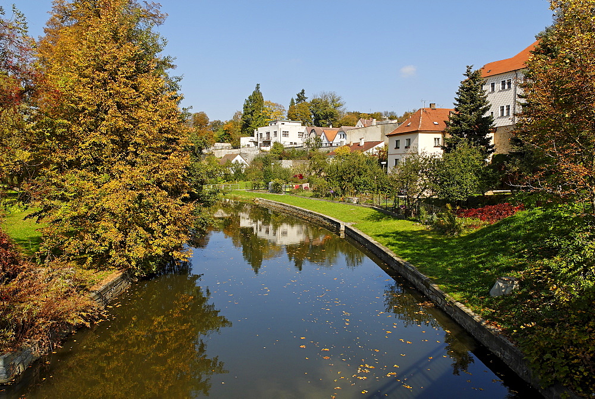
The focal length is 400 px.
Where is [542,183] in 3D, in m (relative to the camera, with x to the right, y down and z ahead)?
(5.80, -0.38, 9.46)

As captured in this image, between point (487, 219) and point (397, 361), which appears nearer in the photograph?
point (397, 361)

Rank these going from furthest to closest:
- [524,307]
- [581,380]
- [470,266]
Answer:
[470,266], [524,307], [581,380]

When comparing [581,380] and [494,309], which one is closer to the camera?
[581,380]

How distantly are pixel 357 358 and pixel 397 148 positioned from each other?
3547cm

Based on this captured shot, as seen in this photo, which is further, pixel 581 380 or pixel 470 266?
pixel 470 266

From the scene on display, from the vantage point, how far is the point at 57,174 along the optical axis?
13117mm

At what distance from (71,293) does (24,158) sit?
5383 mm

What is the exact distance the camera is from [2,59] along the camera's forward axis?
1564 cm

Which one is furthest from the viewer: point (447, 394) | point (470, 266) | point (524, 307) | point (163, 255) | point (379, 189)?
point (379, 189)

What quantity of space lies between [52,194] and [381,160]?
40.2 m

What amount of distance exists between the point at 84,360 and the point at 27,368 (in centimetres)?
104

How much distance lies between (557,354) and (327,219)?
72.2ft

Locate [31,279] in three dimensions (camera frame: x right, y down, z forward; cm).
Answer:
(-597, 180, 898)

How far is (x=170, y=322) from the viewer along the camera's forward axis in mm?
11133

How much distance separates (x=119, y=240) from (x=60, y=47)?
533 inches

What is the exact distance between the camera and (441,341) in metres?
9.70

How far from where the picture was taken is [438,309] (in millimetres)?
11609

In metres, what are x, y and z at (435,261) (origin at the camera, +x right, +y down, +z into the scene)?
(5.01, 2.27, 14.59)

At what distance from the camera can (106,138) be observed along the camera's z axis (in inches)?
519

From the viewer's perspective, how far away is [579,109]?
322 inches

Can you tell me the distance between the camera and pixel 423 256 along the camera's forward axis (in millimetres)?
15555

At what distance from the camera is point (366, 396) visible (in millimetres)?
7375
